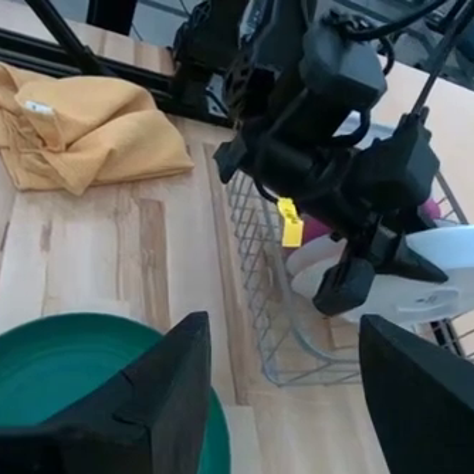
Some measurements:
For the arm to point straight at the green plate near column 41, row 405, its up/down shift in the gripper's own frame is 213 mm down.
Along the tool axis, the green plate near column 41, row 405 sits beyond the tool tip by 241 mm.
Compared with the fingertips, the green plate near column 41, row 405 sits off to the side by 197 mm left.
